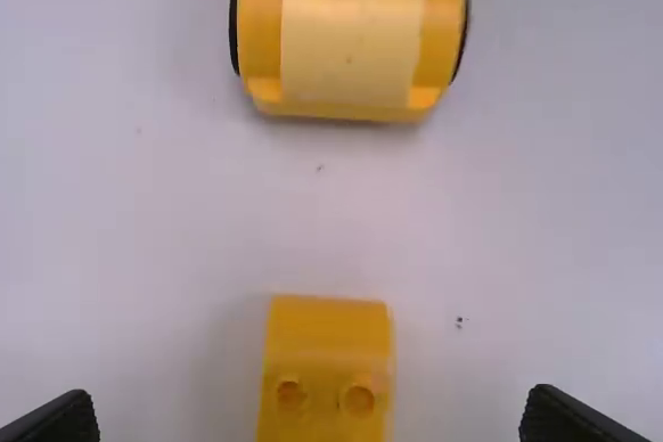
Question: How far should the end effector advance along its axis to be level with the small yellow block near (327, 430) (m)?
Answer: around 0.005 m

